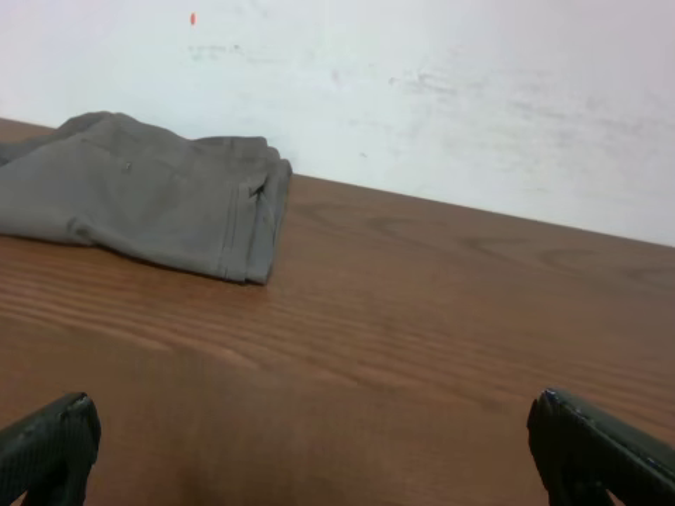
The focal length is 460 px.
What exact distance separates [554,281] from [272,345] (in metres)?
0.33

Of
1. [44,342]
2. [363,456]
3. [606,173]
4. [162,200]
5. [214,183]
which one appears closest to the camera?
[363,456]

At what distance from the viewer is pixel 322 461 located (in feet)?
0.88

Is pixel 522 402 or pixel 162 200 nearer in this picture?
pixel 522 402

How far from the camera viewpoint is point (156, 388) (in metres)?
0.29

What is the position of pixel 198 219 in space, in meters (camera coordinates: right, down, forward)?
(-0.127, -0.030, 0.411)

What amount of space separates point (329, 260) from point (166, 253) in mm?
153

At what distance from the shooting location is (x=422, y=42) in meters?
0.52

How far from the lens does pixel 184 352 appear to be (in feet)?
1.04

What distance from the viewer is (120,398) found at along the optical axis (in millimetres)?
275

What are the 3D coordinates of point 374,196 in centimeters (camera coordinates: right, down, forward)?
(4.7, -7.4, 59.5)

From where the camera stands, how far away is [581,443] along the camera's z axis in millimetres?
80

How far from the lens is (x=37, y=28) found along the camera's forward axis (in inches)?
20.53

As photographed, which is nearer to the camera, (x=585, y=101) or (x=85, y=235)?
(x=85, y=235)

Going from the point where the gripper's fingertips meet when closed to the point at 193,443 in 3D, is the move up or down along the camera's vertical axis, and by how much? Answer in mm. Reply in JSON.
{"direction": "down", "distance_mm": 77}

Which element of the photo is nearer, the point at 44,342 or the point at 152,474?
the point at 152,474

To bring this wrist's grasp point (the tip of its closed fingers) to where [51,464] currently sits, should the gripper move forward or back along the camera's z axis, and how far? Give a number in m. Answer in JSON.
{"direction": "back", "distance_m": 0.019}

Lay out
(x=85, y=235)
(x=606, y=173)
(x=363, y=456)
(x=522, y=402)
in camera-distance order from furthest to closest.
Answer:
1. (x=606, y=173)
2. (x=85, y=235)
3. (x=522, y=402)
4. (x=363, y=456)

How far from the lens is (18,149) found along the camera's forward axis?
0.42m

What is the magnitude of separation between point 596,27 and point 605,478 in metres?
0.57

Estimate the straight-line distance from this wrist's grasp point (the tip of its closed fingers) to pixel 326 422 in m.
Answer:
0.21

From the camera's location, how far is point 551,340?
1.349 ft

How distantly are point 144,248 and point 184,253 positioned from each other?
34 mm

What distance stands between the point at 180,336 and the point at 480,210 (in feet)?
1.45

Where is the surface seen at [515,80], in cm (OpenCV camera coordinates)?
(20.5, -19.9, 53.6)

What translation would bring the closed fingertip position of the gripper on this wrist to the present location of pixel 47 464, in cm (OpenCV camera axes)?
(-4.4, 0.2, -2.0)

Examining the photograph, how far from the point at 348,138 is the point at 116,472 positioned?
0.45m
